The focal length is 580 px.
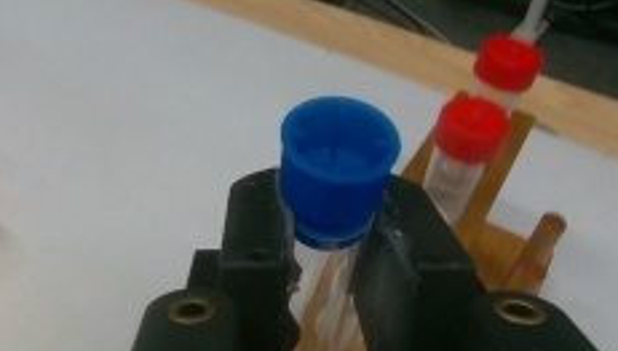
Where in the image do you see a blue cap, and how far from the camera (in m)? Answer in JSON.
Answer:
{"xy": [338, 170], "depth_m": 0.073}

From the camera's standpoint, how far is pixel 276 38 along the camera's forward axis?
453 millimetres

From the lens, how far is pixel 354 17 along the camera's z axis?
0.527m

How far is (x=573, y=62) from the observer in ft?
5.420

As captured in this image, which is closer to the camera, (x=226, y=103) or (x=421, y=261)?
(x=421, y=261)

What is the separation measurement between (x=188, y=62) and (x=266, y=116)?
3.29 inches

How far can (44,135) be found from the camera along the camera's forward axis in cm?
35.5

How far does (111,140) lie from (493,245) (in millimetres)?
230

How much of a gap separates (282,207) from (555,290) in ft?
0.853

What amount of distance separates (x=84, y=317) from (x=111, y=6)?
0.989 feet

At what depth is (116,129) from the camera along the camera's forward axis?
364 millimetres

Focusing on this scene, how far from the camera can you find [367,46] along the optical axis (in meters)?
0.491

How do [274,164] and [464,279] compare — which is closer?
[464,279]

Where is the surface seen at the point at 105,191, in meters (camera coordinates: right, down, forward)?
(-0.116, 0.009, 0.324)

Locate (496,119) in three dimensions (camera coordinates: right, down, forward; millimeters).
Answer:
(56, -17, 179)

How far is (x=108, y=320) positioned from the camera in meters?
0.264

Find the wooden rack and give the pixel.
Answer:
(501, 258)

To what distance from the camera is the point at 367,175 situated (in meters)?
0.069

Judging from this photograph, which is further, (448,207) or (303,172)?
(448,207)
